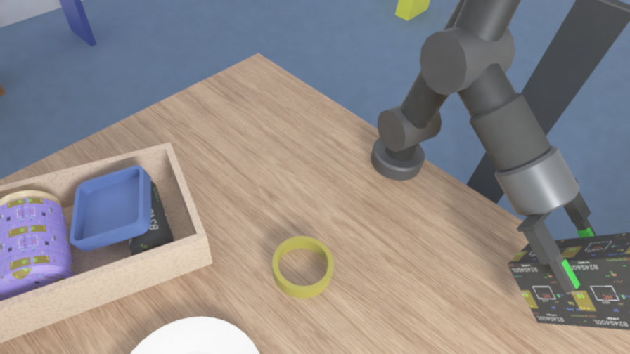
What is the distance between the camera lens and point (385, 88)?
7.524ft

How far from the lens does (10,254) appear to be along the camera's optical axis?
1.639ft

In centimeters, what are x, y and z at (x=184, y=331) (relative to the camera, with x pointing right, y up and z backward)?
(-17.2, -20.4, -53.3)

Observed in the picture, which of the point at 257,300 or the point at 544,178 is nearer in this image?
the point at 544,178

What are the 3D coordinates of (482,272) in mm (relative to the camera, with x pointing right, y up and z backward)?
(269, -153, -648)

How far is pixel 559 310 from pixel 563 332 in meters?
0.10

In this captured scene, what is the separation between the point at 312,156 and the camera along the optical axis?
0.78 meters

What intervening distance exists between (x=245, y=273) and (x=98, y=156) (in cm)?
36.3

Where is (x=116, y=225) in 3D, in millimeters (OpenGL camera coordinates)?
(-283, -69, -575)

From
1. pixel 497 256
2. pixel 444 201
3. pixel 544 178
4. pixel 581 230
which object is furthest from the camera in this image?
pixel 444 201

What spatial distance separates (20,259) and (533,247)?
2.040 feet

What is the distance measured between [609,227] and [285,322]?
1804 mm

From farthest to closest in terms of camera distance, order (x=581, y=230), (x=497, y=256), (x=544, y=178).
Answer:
(x=497, y=256) → (x=581, y=230) → (x=544, y=178)

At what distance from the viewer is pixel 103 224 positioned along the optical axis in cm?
58.0

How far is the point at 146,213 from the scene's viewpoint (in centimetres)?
56.5

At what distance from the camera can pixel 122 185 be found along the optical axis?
2.020 feet

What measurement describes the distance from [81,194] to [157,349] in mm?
257

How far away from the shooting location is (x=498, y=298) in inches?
24.42

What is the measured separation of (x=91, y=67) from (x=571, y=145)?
258.5 centimetres

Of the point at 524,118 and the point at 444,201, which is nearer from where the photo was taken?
the point at 524,118

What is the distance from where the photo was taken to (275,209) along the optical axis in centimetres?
69.1

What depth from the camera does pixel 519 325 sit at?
1.954 feet
